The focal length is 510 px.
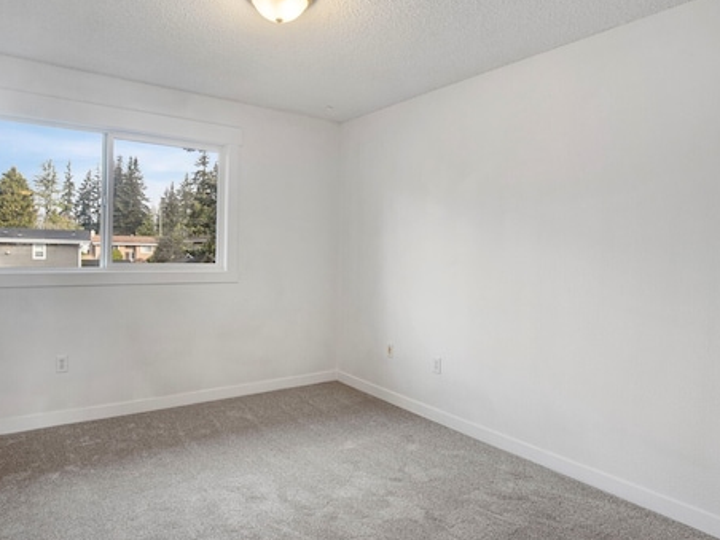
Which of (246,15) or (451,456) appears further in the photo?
(451,456)

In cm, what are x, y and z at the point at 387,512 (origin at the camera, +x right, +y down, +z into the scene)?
(13, 115, 247)

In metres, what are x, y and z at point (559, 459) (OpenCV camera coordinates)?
(1.13, 1.08, 3.02)

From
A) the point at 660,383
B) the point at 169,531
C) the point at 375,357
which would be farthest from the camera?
the point at 375,357

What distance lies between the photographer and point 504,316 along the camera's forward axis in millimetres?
3325

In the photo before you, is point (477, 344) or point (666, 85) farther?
point (477, 344)

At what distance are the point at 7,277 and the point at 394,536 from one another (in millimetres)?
2796

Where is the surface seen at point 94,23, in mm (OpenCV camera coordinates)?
(-1445, -1345, 2607)

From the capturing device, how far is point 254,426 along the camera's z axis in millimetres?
3515

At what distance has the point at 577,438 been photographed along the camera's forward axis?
9.67ft

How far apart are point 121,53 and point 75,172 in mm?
947

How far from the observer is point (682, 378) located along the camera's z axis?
99.8 inches

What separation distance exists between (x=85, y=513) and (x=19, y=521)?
0.27 meters

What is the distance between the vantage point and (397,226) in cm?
412

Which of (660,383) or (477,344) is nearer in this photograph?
(660,383)

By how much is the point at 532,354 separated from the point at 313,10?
7.63ft

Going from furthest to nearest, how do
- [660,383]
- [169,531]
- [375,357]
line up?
[375,357], [660,383], [169,531]

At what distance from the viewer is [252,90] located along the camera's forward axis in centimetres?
377

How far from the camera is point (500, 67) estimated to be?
3.31 m

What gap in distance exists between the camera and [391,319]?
4.20 meters

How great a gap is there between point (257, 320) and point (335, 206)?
129cm

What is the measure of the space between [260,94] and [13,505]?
3.07m

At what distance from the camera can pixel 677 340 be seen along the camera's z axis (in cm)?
255
